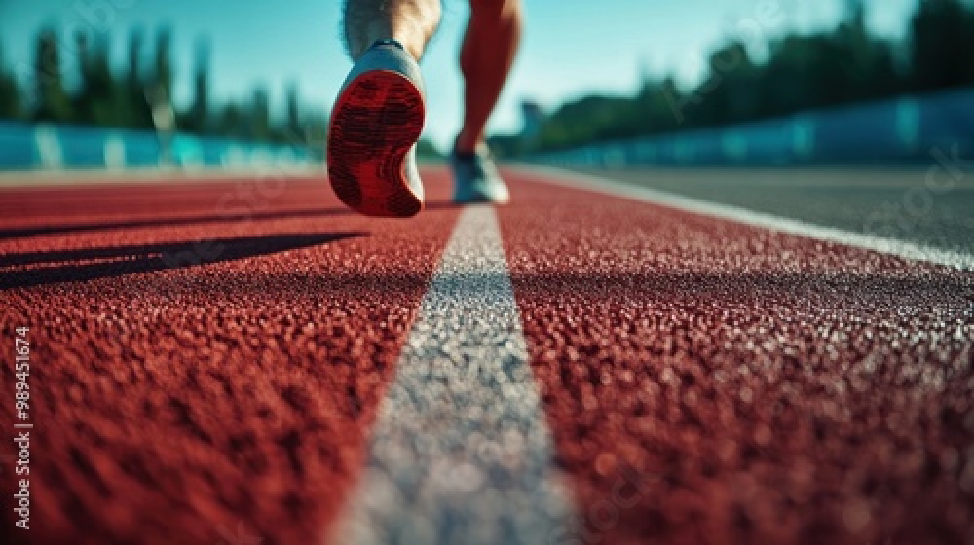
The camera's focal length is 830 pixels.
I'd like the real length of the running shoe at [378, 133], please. around 0.9 ft
